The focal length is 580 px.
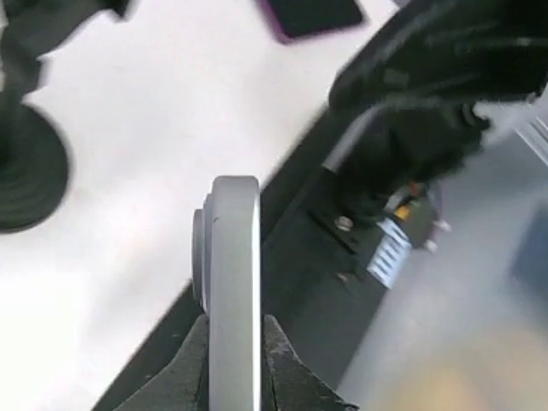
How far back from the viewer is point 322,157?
615 millimetres

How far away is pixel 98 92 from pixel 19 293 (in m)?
0.191

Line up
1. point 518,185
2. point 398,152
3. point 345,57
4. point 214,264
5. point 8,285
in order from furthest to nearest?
point 518,185 → point 345,57 → point 398,152 → point 8,285 → point 214,264

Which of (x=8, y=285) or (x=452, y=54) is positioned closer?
(x=452, y=54)

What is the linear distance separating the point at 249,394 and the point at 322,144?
542mm

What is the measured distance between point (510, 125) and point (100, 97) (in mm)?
561

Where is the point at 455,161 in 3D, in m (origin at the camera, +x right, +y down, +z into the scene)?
(0.161, -0.038, 0.525)

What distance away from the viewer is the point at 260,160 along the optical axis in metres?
0.572

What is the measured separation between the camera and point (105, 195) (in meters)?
0.474

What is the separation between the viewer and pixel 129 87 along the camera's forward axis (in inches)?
20.60

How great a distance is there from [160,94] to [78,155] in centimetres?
10.5

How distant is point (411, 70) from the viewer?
0.694 feet

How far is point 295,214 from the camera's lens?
564mm

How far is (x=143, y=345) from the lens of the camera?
0.447 metres

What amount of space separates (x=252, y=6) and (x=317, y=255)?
11.07 inches

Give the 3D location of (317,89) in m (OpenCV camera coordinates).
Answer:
(0.047, -0.125, 0.647)

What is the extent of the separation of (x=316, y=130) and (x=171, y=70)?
0.166 meters

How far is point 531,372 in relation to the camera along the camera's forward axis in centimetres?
66.5

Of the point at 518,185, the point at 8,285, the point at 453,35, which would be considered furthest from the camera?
the point at 518,185

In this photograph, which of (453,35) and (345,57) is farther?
(345,57)

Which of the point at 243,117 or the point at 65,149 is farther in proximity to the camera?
the point at 243,117

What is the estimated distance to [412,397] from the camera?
0.563 meters

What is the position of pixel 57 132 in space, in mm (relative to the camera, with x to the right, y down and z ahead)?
(-175, -59, 461)
